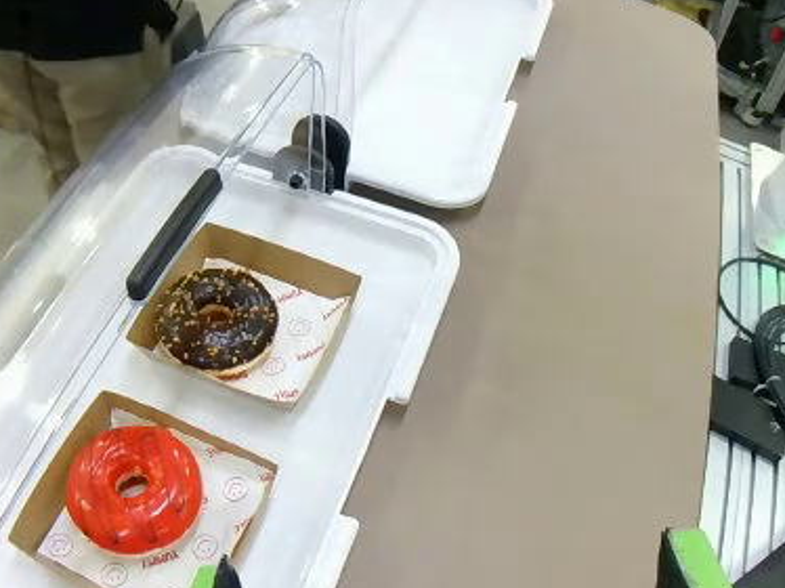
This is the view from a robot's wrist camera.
### Can you tell how far the dark sprinkled donut is from the camera? (Unit: centimetres)
57.2

### teleop here, will the dark sprinkled donut fit between the pads at 4 cm open?
no

